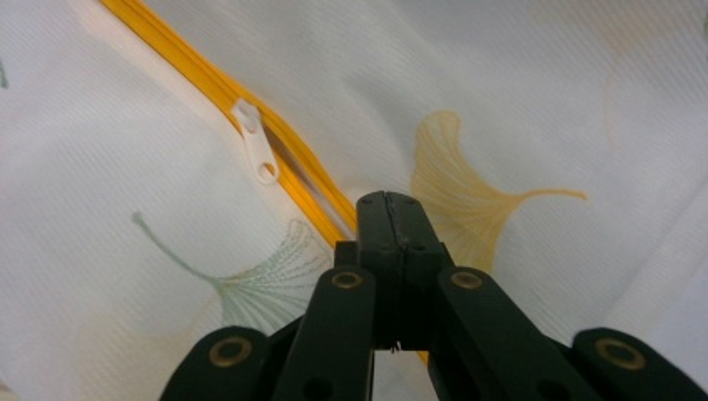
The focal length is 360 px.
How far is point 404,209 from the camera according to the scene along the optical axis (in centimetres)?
9.4

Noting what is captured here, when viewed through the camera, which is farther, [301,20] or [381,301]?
[301,20]

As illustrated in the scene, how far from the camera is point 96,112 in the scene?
13.3cm

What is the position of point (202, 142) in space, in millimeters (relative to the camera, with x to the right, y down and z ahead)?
(-54, -21, 131)

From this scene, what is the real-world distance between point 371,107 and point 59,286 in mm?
129

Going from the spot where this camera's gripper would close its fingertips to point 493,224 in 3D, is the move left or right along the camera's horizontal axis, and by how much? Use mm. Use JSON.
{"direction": "right", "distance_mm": 39}

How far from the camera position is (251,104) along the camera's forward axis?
12.9cm

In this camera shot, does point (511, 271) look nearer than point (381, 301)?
No

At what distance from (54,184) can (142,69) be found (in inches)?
2.10

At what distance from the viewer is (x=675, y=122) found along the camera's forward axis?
0.394 feet

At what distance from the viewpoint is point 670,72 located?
120 mm

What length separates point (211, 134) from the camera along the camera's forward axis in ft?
0.429

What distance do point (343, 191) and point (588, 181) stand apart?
0.273ft

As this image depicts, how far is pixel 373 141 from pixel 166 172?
0.075 m

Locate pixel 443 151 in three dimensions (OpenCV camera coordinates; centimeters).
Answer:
(3.1, -1.7, 12.4)

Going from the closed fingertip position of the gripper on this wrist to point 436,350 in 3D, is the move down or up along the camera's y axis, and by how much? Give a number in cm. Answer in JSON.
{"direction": "down", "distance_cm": 2.4}

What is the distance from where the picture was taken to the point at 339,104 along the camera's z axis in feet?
0.413

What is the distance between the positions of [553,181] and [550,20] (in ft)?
0.179

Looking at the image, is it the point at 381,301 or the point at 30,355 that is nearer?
the point at 381,301

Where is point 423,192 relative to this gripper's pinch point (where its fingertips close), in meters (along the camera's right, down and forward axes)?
(0.015, -0.009, 0.014)

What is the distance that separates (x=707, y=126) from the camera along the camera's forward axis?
0.120 metres

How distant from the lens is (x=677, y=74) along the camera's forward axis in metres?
0.120

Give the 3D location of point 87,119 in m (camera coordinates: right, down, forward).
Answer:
(-0.098, -0.030, 0.133)

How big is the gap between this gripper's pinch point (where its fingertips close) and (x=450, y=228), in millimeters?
27
